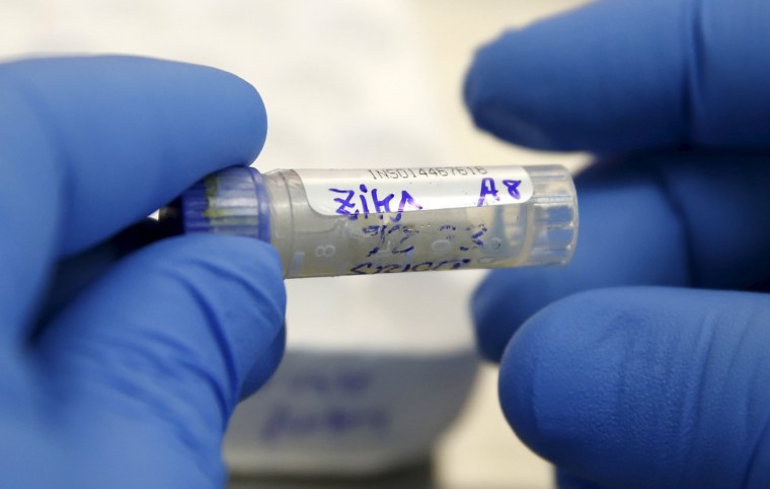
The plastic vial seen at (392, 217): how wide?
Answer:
Just about 0.012 m.
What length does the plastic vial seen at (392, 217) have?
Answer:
0.047 m.
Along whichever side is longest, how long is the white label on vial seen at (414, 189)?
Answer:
My estimate is 0.025 m.
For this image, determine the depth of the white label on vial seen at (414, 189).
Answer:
Roughly 0.128 m.
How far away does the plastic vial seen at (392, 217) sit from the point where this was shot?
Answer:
Roughly 0.127 m.
